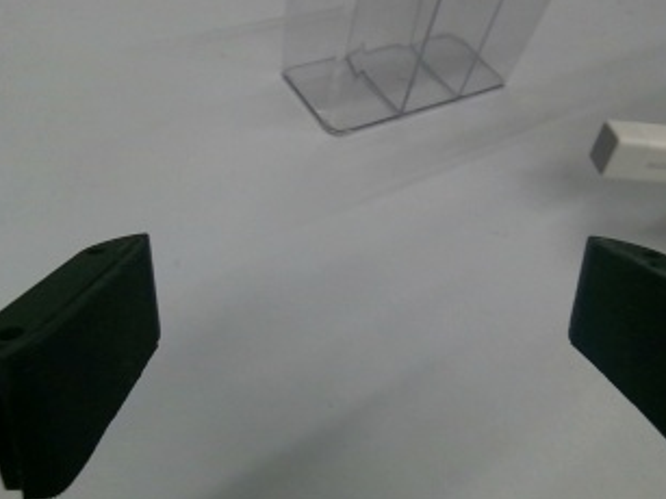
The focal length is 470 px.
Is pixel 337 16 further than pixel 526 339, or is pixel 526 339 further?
pixel 337 16

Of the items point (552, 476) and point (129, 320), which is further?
point (552, 476)

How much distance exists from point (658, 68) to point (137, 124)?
0.345m

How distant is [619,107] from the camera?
0.292m

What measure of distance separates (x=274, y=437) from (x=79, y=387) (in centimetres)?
9.1

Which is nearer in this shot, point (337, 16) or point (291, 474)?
point (291, 474)

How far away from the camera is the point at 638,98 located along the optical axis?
301mm

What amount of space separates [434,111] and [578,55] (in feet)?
0.457

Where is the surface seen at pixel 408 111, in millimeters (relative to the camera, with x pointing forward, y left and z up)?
(254, -41, 74)

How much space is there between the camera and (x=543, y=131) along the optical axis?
0.266m

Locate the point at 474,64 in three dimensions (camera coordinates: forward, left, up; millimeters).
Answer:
(250, -75, 99)

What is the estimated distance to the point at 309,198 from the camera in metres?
0.212

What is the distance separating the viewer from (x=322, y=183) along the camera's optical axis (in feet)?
0.716

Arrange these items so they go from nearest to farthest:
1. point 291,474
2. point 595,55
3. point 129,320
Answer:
1. point 129,320
2. point 291,474
3. point 595,55

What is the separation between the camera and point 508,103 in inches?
10.91

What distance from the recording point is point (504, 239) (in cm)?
21.4

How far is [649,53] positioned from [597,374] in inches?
10.99

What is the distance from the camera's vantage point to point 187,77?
9.80 inches

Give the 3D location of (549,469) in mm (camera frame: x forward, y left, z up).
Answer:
(157, -73, -74)

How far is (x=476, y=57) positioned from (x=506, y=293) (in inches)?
5.11

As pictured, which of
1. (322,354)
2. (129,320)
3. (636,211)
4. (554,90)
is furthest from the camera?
(554,90)

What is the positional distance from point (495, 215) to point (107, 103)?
0.195 metres

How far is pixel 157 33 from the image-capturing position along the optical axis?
0.268 m
